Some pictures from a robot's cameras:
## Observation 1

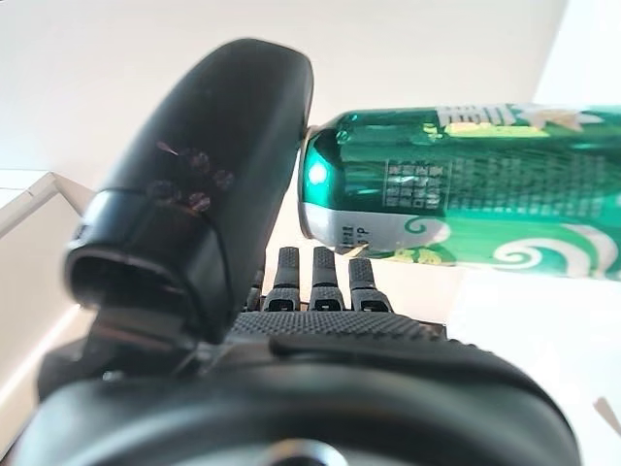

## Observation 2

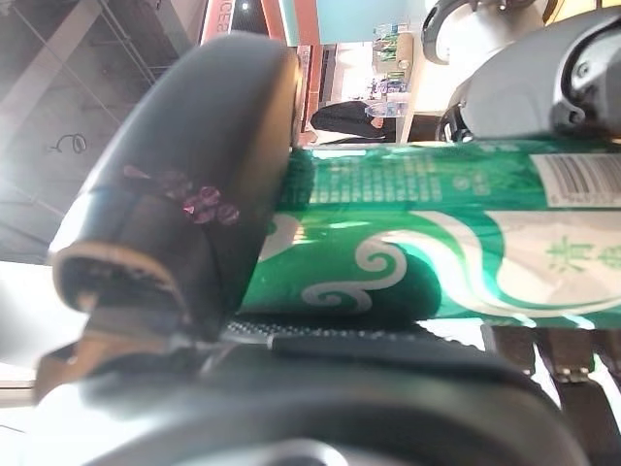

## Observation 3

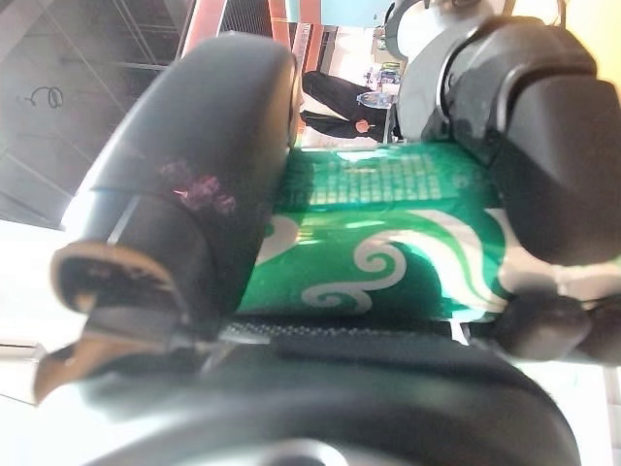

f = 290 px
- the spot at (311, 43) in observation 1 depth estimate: 29.2 cm
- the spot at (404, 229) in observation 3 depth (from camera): 7.7 cm
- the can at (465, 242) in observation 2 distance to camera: 7.6 cm
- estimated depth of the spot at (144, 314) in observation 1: 5.4 cm
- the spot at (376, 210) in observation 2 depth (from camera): 7.8 cm
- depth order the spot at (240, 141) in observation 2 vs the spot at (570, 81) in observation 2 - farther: the spot at (570, 81) in observation 2
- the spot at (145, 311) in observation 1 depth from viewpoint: 5.5 cm
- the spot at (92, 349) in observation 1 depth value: 5.3 cm
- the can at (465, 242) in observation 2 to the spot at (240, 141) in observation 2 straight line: 6.1 cm
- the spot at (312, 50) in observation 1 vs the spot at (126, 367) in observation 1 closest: the spot at (126, 367) in observation 1
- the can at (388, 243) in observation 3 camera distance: 7.7 cm
